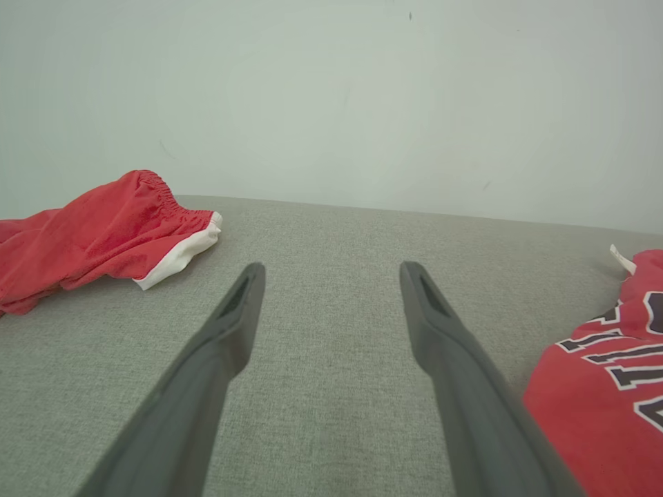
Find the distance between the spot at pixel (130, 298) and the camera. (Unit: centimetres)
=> Around 26.9 centimetres
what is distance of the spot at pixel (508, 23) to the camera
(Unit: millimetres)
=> Around 511 millimetres
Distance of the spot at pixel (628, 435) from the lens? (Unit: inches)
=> Around 6.0 inches
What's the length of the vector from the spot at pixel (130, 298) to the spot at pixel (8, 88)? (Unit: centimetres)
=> Around 62.8 centimetres
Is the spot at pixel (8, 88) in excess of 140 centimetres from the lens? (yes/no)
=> No
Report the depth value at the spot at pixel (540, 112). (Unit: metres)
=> Around 0.568 metres
